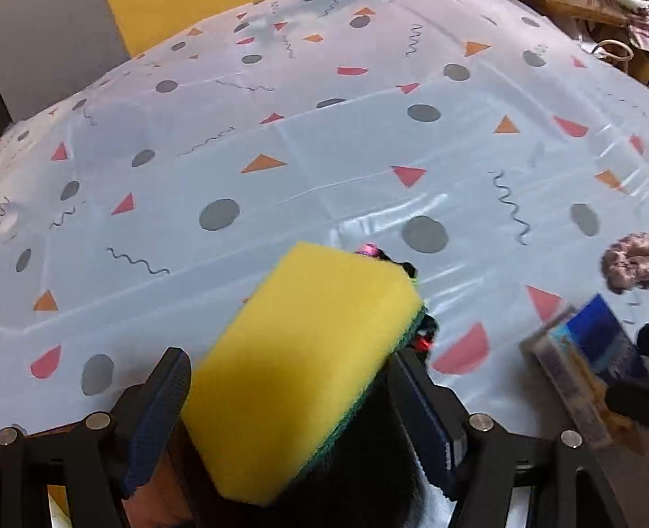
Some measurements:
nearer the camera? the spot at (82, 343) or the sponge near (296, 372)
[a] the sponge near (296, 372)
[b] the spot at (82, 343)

[a] the sponge near (296, 372)

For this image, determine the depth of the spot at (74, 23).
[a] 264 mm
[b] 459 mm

[b] 459 mm

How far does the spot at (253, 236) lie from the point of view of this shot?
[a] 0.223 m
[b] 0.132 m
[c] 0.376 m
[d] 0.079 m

[a] 0.223 m

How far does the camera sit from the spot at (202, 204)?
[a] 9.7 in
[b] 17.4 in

[a] 9.7 in

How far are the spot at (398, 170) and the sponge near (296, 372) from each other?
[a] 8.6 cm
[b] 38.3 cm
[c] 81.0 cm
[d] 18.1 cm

[d] 18.1 cm

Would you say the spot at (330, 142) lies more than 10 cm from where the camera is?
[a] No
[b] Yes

[b] Yes

